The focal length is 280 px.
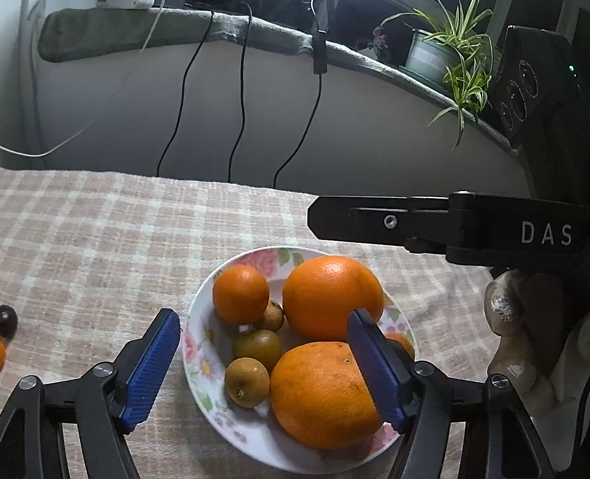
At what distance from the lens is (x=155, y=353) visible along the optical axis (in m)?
0.082

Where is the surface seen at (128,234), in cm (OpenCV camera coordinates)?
(-15.5, -0.5, 23.2)

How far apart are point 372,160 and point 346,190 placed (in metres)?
0.080

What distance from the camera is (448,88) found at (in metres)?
0.452

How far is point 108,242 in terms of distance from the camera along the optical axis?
8.53 inches

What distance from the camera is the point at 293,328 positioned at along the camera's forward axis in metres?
0.198

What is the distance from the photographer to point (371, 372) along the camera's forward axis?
8.9 cm

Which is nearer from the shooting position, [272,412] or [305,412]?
[305,412]

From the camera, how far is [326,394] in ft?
0.419

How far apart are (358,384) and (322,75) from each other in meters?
0.413

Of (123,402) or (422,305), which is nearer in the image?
(123,402)

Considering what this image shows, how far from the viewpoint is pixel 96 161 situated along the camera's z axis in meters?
0.395

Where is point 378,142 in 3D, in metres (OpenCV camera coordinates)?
(0.157, -0.178, 0.487)

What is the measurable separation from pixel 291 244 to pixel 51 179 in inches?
11.58

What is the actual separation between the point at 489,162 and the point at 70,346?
827 millimetres

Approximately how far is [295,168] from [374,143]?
6.13 inches

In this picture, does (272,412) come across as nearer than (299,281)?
Yes

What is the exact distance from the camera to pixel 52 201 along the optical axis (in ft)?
0.713

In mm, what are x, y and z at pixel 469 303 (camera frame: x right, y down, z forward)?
(245, 87, 333)

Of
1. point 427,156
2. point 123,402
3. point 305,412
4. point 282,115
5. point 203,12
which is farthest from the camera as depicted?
point 427,156

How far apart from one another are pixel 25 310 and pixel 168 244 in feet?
0.477

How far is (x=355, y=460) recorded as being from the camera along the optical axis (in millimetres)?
129

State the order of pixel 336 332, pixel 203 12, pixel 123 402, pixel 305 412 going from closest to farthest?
pixel 123 402
pixel 305 412
pixel 336 332
pixel 203 12
